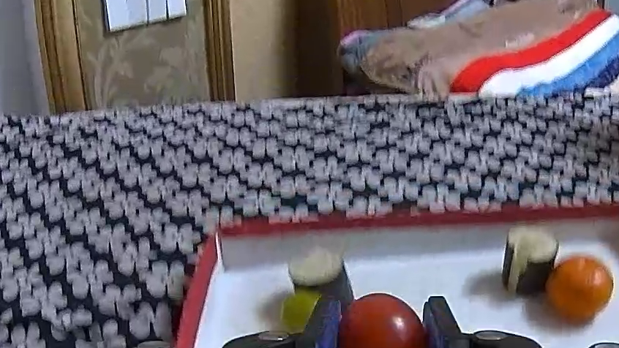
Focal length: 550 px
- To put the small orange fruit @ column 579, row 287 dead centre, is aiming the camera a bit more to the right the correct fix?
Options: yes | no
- yes
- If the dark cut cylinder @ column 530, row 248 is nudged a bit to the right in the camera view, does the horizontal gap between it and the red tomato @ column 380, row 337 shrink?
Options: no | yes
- no
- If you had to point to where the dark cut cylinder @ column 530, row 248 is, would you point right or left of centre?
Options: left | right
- right
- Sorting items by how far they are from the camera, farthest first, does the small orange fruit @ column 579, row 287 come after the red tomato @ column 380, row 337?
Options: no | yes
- no
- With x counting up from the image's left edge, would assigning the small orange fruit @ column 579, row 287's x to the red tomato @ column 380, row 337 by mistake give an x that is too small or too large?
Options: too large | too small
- too large
